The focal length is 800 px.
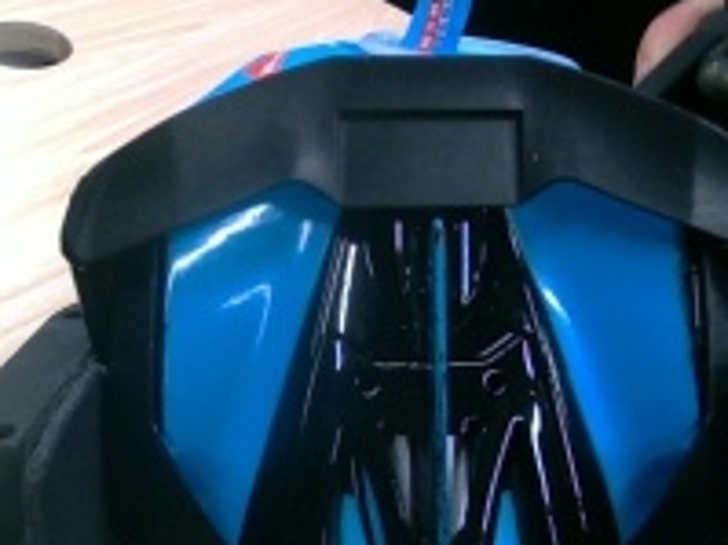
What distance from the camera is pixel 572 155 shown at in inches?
2.81

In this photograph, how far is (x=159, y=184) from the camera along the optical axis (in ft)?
0.23

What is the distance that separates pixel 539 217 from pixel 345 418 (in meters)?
0.03

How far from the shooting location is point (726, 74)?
0.15m

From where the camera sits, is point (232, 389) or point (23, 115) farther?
point (23, 115)

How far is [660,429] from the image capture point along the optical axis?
0.07 meters

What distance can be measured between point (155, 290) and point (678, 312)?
48mm

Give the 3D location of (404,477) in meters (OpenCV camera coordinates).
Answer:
(0.004, 0.019, 0.072)

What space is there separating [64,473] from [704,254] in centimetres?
6.0

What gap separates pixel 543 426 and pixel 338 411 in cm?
1.9

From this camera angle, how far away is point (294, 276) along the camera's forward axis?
0.240 ft

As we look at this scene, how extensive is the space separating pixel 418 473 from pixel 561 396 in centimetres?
1.5

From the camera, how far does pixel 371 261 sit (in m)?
0.07

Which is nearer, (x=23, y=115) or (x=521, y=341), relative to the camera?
(x=521, y=341)

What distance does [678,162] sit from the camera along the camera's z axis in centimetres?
7.2

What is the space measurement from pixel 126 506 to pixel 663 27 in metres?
0.15

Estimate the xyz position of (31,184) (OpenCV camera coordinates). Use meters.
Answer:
(-0.141, -0.037, 0.330)

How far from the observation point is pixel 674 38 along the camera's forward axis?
0.566 ft

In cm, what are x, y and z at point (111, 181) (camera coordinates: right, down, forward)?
(-2.4, -0.8, 7.3)

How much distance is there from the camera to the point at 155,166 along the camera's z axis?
0.07m
